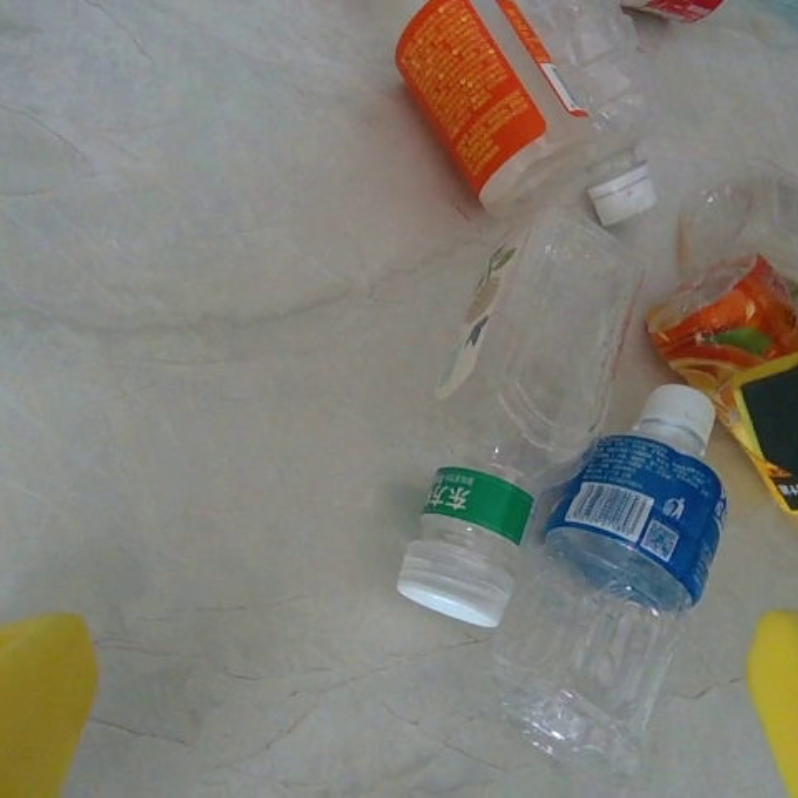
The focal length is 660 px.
Q: How much more forward travel do the fingers need to be level with the green-banded bottle at (532,383)? Don't use digits.
A: one hundred fifty-one millimetres
Q: how far forward must the claw go to be level with the blue-labelled bottle at (624,549)
Don't use digits.
A: one hundred twenty-three millimetres
Q: Figure out whether the green-banded bottle at (532,383) lies left or right of the hand.
A: right
Q: Sideways, where's the blue-labelled bottle at (624,549) compared to the fingertips? Don't use digits.
A: seventy-six millimetres to the right
